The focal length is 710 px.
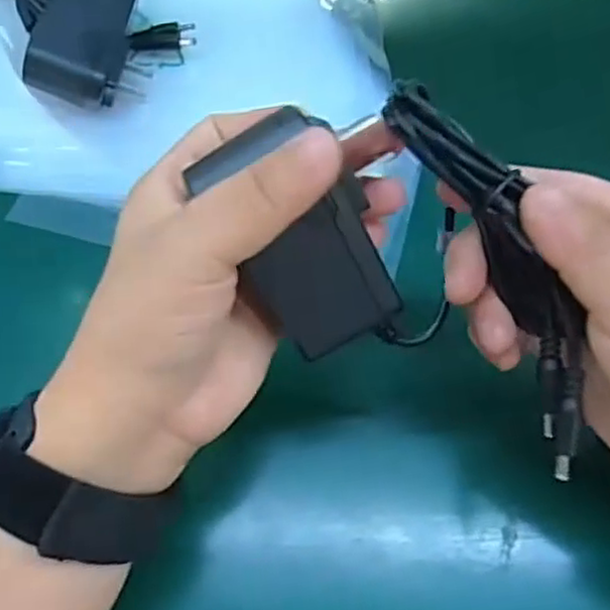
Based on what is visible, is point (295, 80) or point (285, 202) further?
point (295, 80)

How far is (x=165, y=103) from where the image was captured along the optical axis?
1.188ft

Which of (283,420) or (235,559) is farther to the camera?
(283,420)

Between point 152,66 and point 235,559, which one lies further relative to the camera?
point 152,66

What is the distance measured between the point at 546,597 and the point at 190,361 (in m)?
0.202

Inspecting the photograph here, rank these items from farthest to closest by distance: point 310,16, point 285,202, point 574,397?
point 310,16
point 574,397
point 285,202

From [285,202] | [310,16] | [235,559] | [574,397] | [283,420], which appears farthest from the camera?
[310,16]

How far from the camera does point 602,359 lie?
0.221 m

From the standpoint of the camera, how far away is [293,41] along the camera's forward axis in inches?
14.97

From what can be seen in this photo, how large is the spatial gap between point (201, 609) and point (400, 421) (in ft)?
0.407

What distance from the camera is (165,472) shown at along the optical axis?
223 millimetres

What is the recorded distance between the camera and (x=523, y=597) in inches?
12.33

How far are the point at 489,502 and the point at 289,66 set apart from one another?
24.1 centimetres

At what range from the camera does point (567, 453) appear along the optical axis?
230 millimetres

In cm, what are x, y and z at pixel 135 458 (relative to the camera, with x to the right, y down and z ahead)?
(-5.1, 4.6, 21.2)

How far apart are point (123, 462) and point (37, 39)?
230 mm

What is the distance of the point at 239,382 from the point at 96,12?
22.8 centimetres

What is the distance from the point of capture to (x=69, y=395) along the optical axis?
0.671 feet

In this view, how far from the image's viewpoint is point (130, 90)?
36.1 cm

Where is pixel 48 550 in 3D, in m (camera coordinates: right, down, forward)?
(-0.072, 0.068, 0.197)

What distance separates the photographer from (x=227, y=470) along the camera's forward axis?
12.66 inches

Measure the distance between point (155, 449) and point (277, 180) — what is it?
0.091m

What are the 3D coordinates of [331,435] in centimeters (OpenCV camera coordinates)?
(1.2, 6.3, 34.9)
